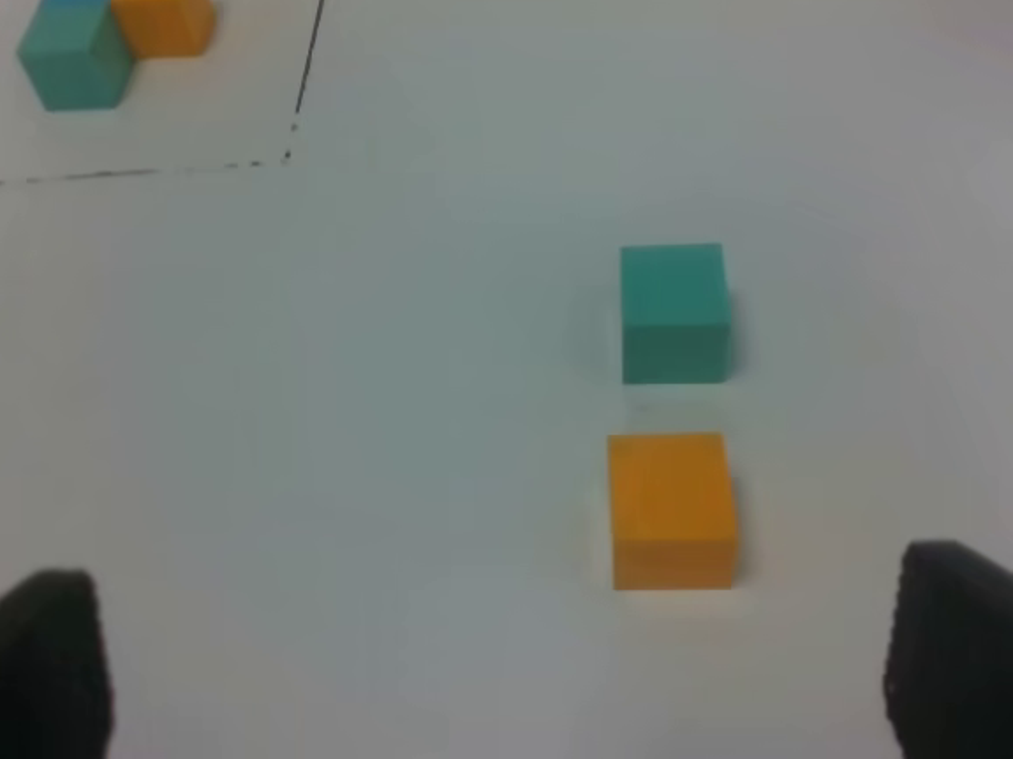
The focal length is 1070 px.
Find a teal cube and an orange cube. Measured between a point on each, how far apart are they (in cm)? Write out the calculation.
Teal cube: pixel (673, 284), depth ≈ 40.1 cm
Orange cube: pixel (673, 525), depth ≈ 34.5 cm
Difference in the image plane ≈ 8.1 cm
Depth difference = 40.1 - 34.5 = 5.6 cm
Total distance = √(difference in the image plane² + depth difference²) = √(8.1² + 5.6²) = 9.8 cm
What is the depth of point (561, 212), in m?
0.480
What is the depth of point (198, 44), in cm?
56.6
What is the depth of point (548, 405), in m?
0.417
